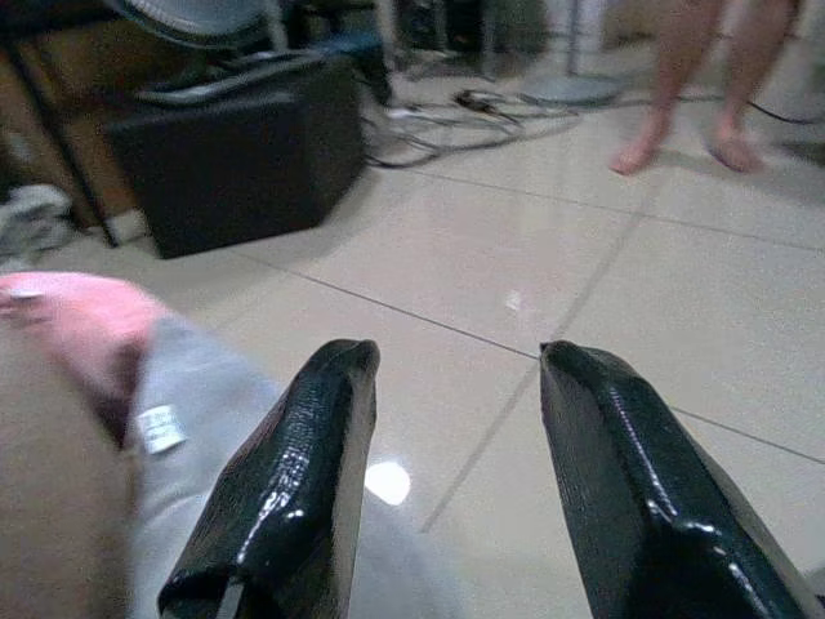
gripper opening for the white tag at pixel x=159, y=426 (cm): 2
